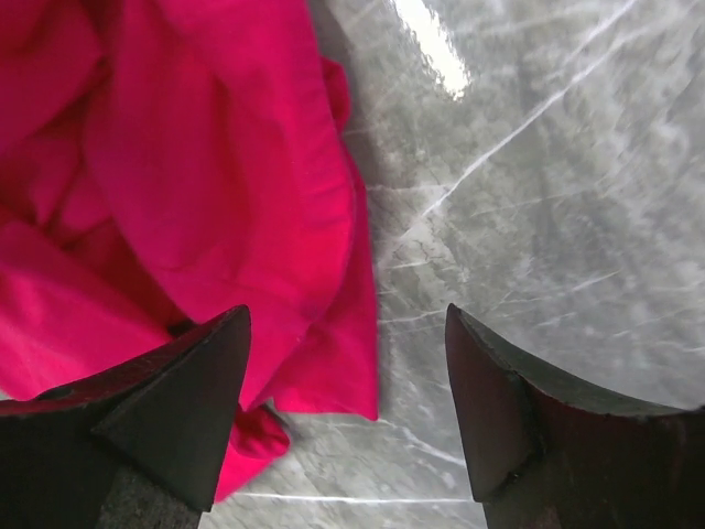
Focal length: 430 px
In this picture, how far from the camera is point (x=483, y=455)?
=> 9.9 cm
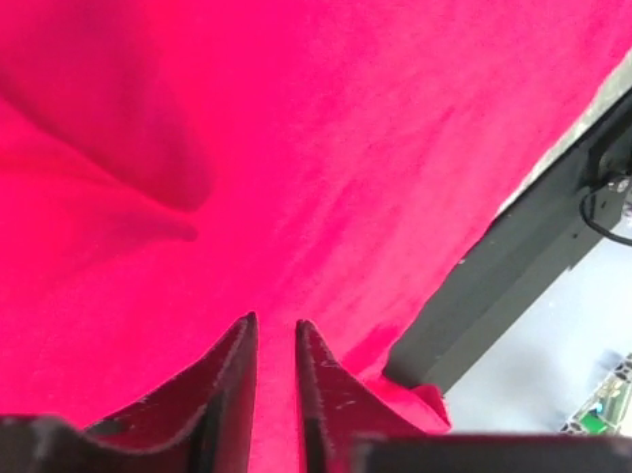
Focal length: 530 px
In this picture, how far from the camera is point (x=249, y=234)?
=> 19.9 cm
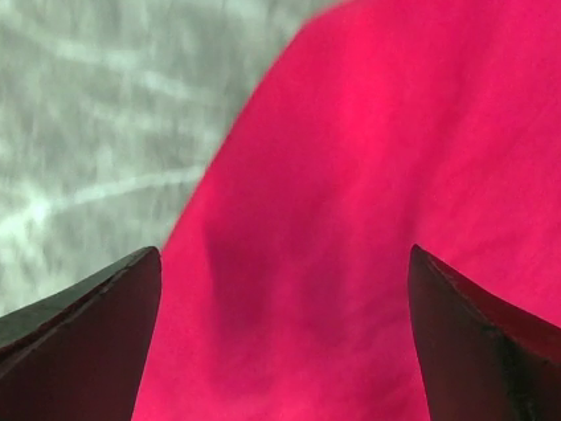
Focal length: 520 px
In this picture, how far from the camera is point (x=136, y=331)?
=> 13.0 cm
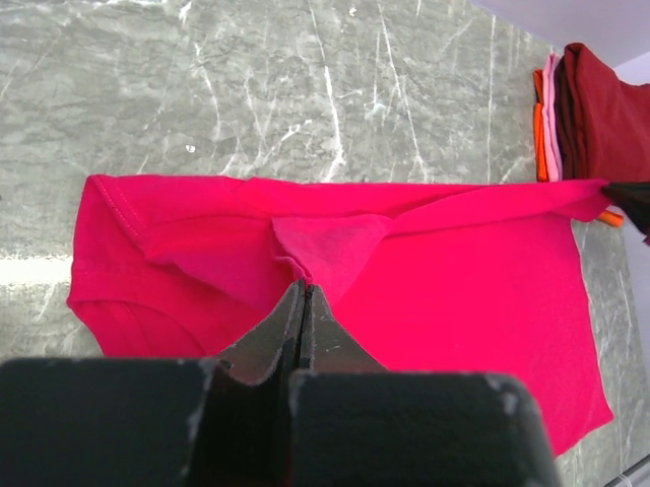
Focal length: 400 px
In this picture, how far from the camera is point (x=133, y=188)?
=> 27.6 cm
